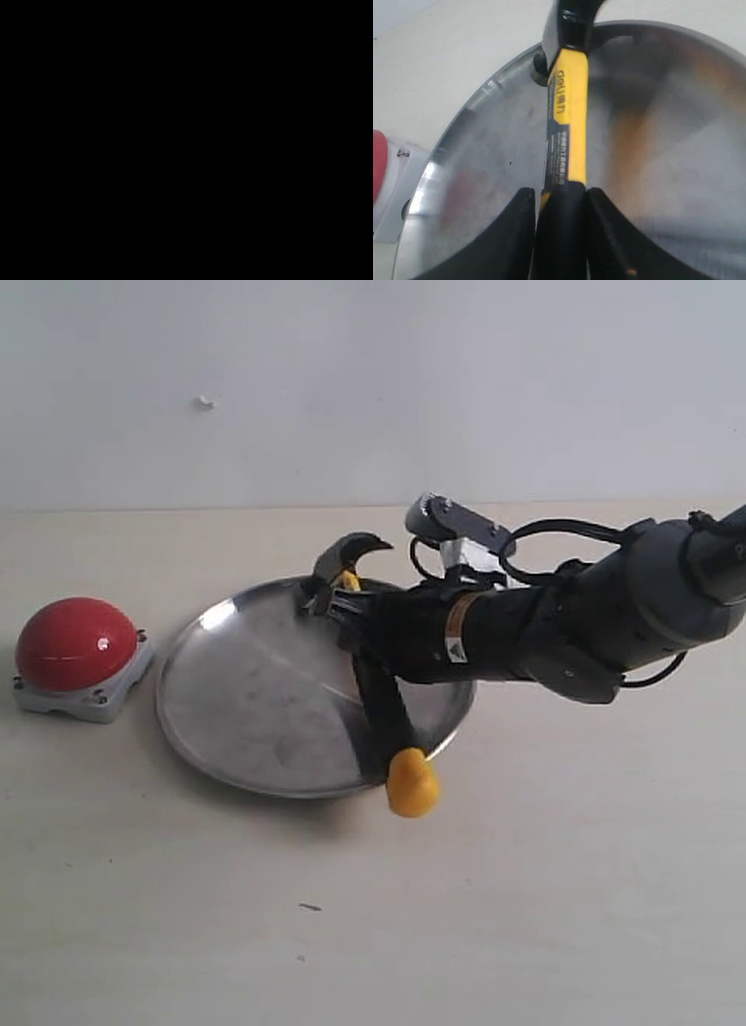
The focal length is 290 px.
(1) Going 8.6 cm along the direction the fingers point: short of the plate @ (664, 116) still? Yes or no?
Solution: no
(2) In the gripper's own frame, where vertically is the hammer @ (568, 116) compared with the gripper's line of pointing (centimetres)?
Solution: 4.0 cm up
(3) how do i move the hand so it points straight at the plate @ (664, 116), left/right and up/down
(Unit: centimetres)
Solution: 5.6 cm to the right, 2.5 cm up
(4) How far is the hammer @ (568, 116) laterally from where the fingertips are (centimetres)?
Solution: 0.2 cm to the right
